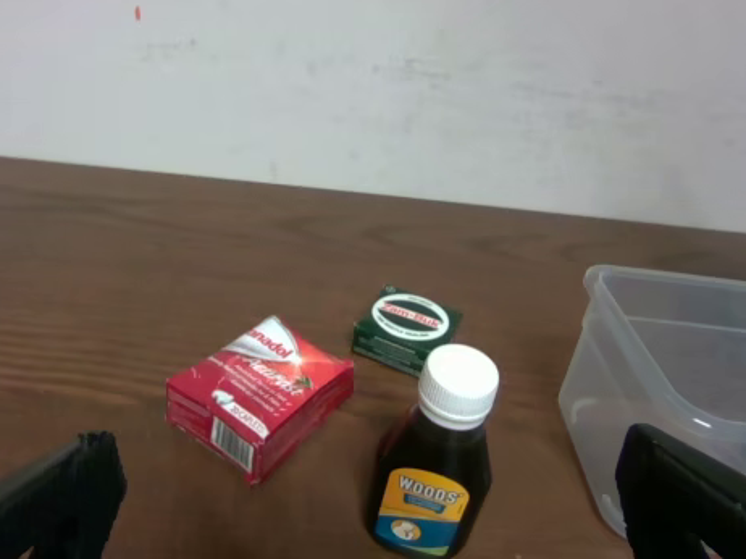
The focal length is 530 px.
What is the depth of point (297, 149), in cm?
59.3
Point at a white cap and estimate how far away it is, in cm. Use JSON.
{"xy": [459, 380], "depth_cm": 20.3}
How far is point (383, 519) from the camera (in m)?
0.246
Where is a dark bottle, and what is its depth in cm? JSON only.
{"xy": [430, 480], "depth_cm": 22.1}
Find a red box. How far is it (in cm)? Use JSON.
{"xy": [254, 396], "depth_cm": 28.2}
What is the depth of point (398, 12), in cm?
51.8
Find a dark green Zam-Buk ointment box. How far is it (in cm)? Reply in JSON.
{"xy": [409, 323], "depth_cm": 37.2}
